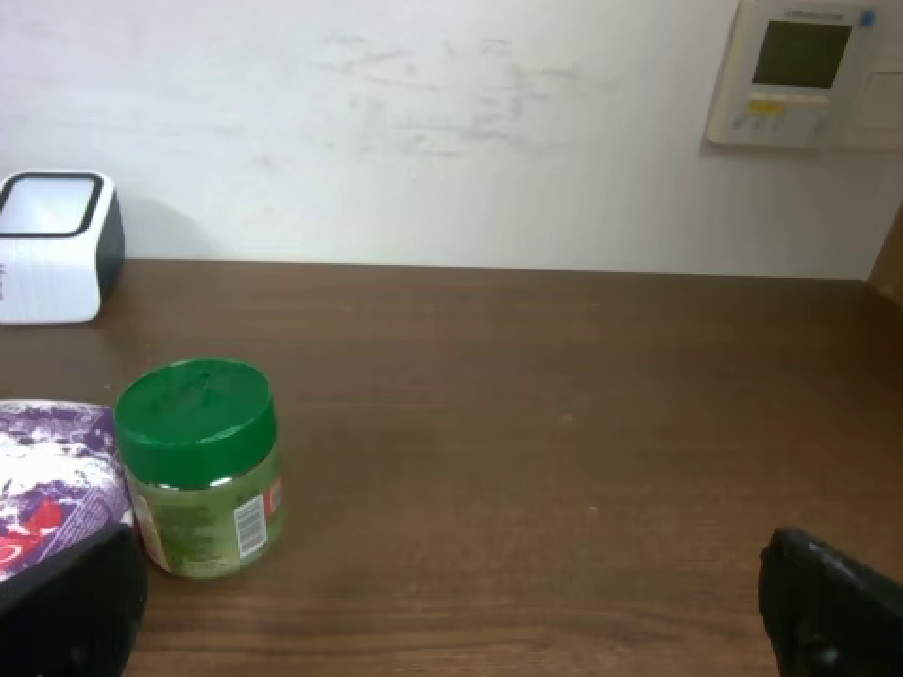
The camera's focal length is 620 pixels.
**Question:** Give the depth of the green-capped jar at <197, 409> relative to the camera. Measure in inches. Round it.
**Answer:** The camera is 10 inches from the green-capped jar at <197, 409>.

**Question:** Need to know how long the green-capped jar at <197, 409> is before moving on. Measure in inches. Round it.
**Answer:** Best guess, 4 inches.

